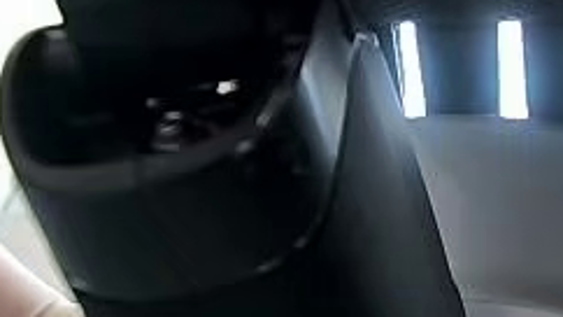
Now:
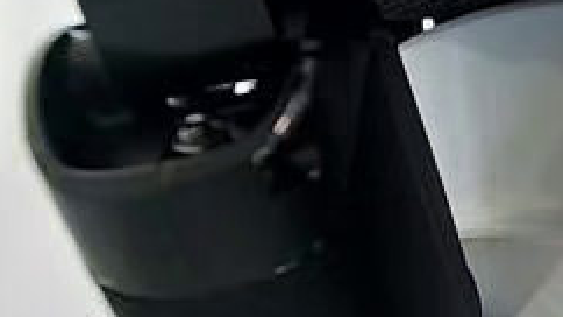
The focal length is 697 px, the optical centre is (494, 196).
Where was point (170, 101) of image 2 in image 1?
on the gripper
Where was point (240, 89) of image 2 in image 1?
moved
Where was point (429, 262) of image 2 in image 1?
on the gripper
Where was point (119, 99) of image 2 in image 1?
on the gripper
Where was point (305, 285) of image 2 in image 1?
on the gripper
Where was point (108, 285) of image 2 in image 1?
on the gripper
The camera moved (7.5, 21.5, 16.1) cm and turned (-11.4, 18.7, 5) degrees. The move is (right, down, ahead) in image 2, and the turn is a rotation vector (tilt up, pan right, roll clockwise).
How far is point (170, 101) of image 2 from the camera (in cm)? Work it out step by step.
In image 1: it moves with the camera, so can't triangulate
Depth ≈ 6.1 cm
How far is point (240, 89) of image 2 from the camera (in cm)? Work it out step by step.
In image 1: it moved, so can't triangulate
Depth ≈ 6.0 cm
